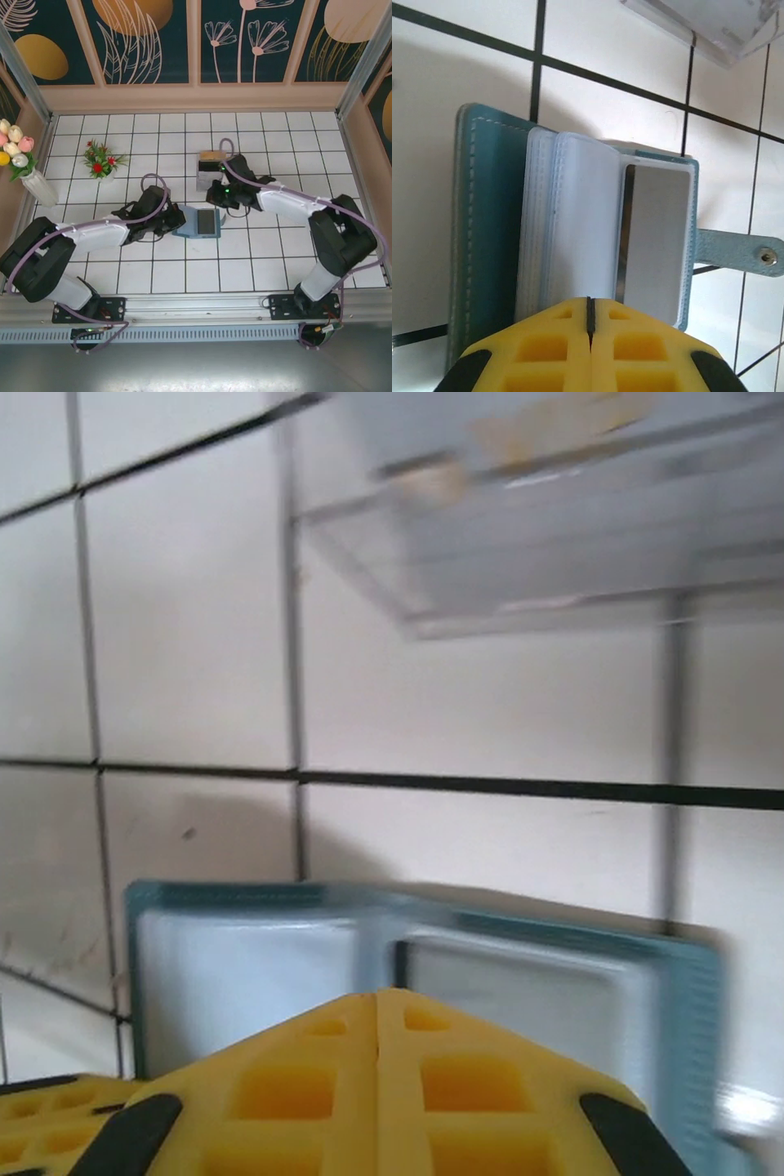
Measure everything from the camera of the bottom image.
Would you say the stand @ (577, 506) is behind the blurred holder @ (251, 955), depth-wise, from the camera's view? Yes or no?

no

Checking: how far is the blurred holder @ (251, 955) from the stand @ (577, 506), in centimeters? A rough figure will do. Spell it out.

thirteen centimetres

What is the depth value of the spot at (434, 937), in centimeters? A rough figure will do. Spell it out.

fifteen centimetres

